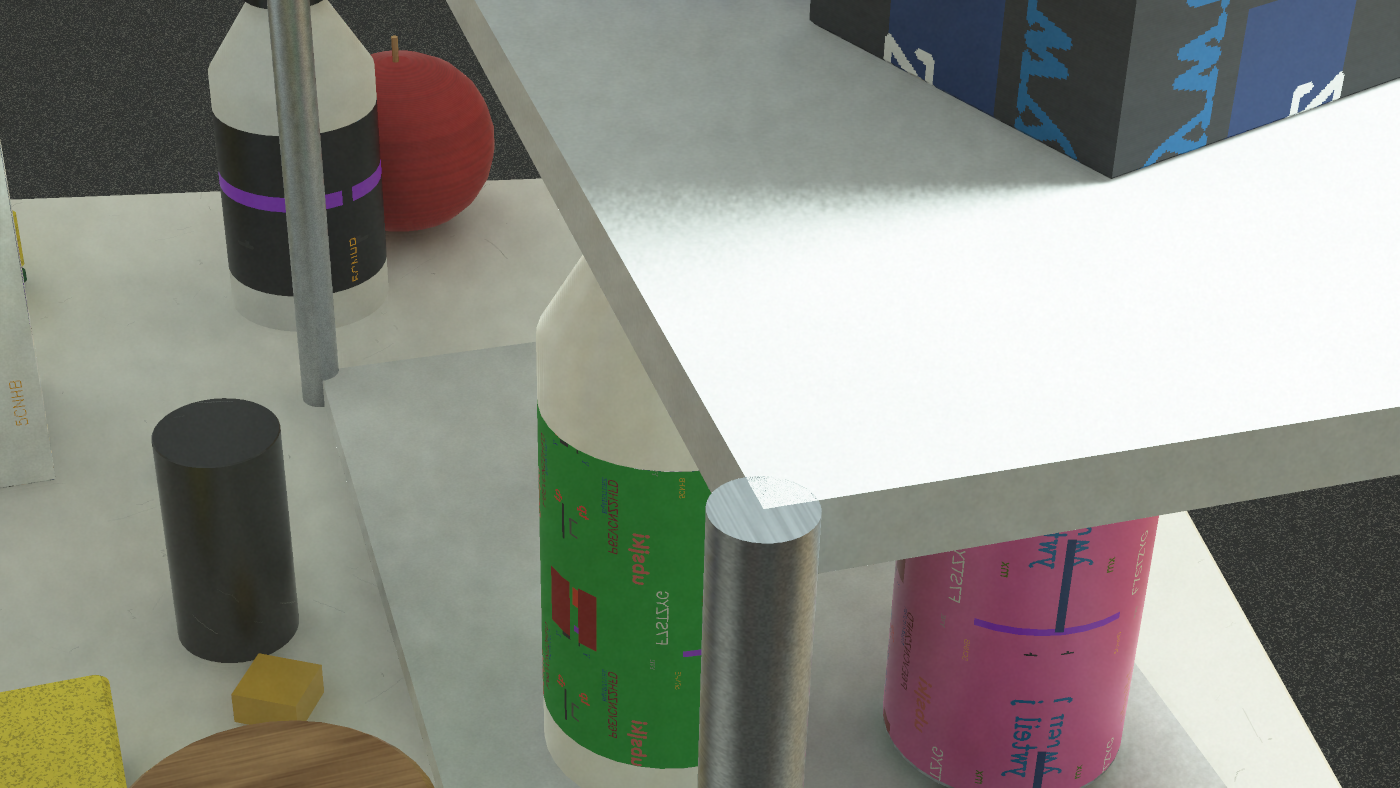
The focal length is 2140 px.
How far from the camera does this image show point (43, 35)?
2.677 m

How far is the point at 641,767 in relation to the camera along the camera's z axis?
56.0cm

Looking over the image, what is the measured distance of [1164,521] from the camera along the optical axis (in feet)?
2.308

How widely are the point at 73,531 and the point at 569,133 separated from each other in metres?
0.409

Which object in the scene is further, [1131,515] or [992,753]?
[992,753]

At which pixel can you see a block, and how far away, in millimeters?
(277, 690), 606 millimeters

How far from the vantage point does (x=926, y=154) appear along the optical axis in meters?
0.325

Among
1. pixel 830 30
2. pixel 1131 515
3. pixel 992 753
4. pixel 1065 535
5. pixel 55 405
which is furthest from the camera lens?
pixel 55 405

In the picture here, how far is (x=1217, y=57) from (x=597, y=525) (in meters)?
0.243

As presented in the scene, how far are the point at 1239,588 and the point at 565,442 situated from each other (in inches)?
53.01

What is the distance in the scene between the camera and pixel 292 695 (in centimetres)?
60.5

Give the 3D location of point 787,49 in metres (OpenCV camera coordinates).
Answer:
(0.015, -0.058, 0.357)

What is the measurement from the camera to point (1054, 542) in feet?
1.714

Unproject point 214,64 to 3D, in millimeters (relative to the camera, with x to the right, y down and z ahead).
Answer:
(-172, -117, 759)

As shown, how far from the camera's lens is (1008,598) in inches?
20.99

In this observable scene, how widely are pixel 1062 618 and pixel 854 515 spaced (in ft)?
0.976

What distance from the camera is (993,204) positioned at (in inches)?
12.26

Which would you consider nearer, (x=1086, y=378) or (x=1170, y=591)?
(x=1086, y=378)
